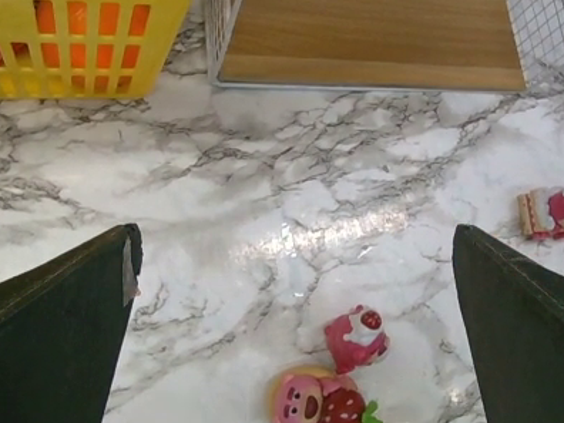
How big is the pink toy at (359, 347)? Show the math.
Physical size ≈ 3.5 cm
Opposite edges: (347, 315), (367, 365)
Size in pixels = √((367 − 347)² + (365 − 315)²) = 54 px
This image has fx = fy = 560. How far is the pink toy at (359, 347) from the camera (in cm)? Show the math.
Depth = focal length × physical size ÷ size in pixels = 560 × 3.5 ÷ 54 = 36.3 cm
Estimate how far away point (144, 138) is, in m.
0.415
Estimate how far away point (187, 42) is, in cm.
44.8
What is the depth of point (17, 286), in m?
0.101
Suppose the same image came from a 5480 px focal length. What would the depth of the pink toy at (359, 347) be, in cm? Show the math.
Depth = focal length × physical size ÷ size in pixels = 5480 × 3.5 ÷ 54 = 355.2 cm
